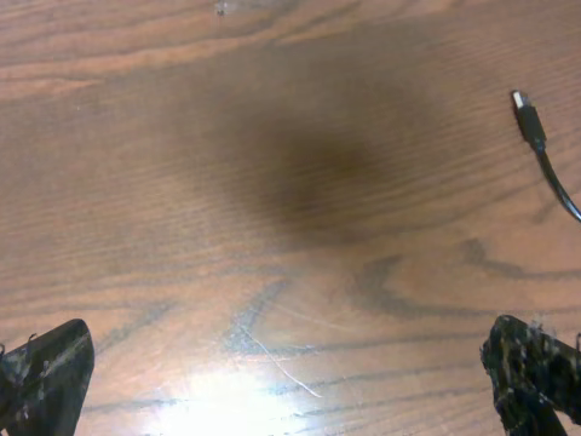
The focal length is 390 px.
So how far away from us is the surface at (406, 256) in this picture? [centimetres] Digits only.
27.2
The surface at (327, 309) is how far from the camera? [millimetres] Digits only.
266
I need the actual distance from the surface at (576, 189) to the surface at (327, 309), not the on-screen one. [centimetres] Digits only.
19.6
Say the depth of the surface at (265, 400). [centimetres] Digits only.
25.5
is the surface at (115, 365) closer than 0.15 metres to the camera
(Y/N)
N.
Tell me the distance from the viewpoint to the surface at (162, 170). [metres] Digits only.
0.288
